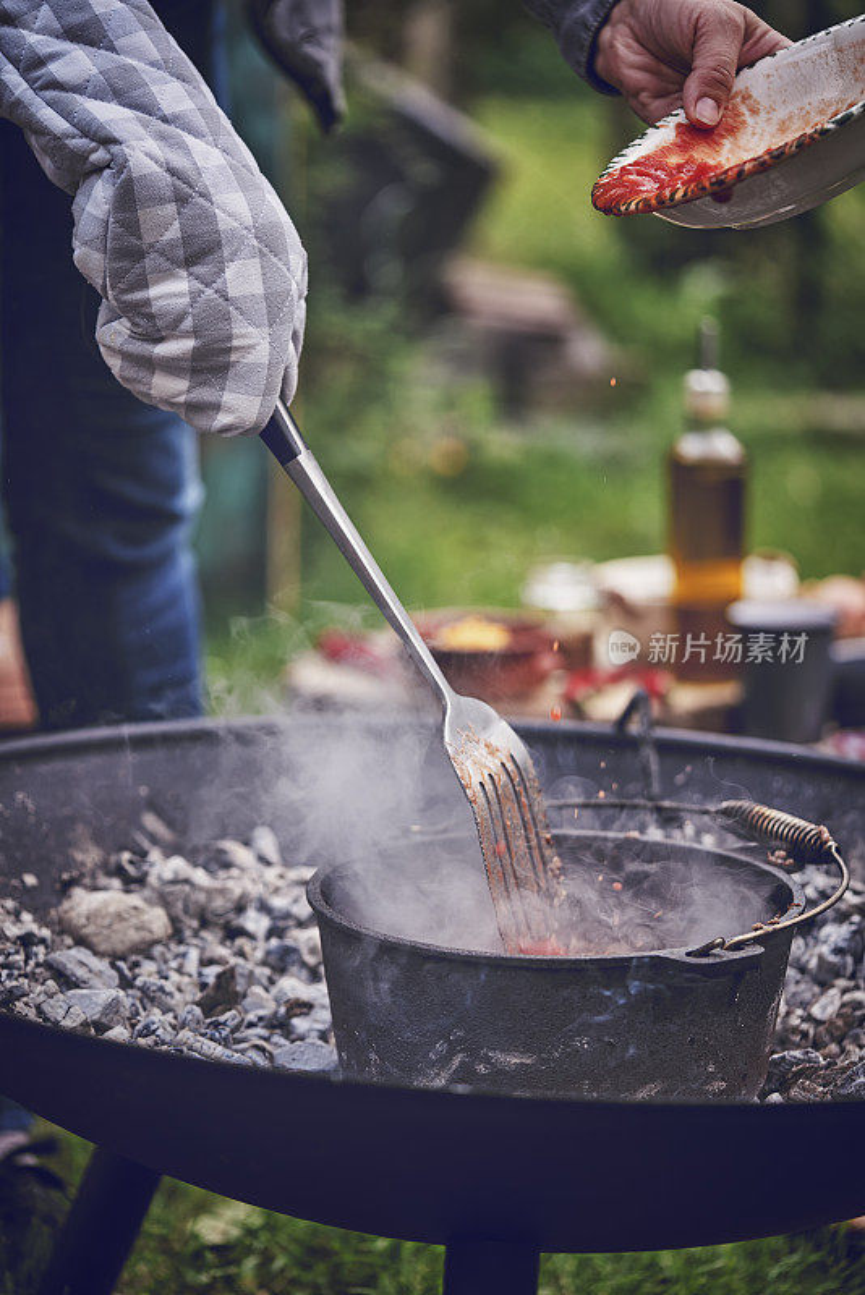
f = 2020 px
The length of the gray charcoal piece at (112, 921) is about 67mm.
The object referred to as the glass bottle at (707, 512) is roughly 307mm long.
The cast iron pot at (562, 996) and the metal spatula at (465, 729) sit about 179mm from each other.
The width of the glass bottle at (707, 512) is 61mm.
